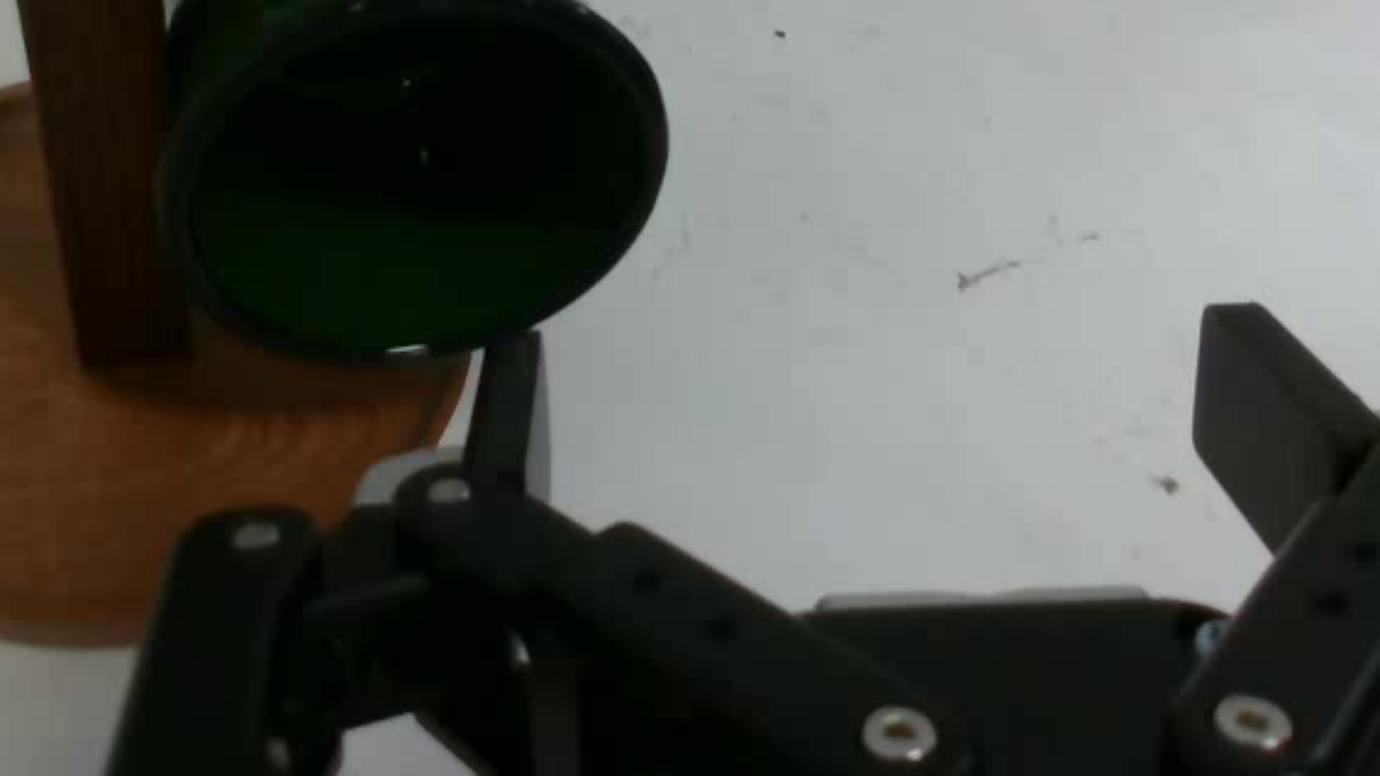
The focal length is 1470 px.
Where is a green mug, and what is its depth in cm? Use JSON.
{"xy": [415, 152], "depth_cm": 33.8}
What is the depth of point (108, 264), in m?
0.305
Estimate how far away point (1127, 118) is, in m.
0.464
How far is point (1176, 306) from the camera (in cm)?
41.5
